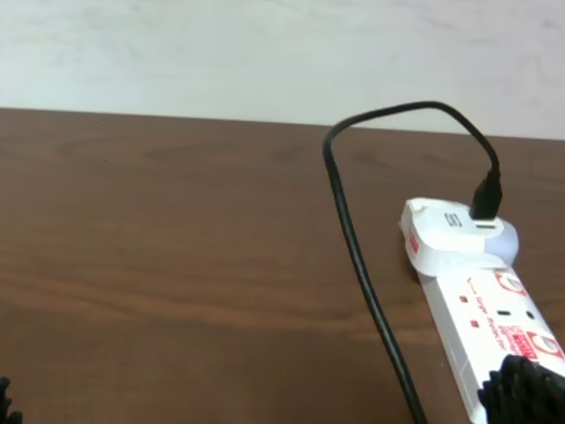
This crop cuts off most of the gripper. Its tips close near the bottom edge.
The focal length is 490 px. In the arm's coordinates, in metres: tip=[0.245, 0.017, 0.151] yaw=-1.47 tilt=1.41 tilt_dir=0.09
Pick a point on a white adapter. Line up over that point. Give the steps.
White adapter: at (462, 251)
Going straight down, the gripper lands: below the picture
Gap right in the picture ≈ 0.154 m
Gap up in the picture ≈ 0.202 m
Picture right, in the arm's axes = (cos(yaw), sin(yaw)) = (cos(-1.47), sin(-1.47)) = (0.101, -0.995)
Picture up, in the arm's axes = (-sin(yaw), cos(yaw)) = (0.995, 0.101)
Move = gap right × picture right + gap up × picture up = 0.154 × (0.101, -0.995) + 0.202 × (0.995, 0.101) = (0.217, -0.133) m
Target = tip + move = (0.245, 0.017) + (0.217, -0.133) = (0.462, -0.116) m
Distance to move = √(0.217² + (-0.133)²) = 0.255 m
Already lined up (within 0.02 m)? 0.255 ≥ 0.02, so no
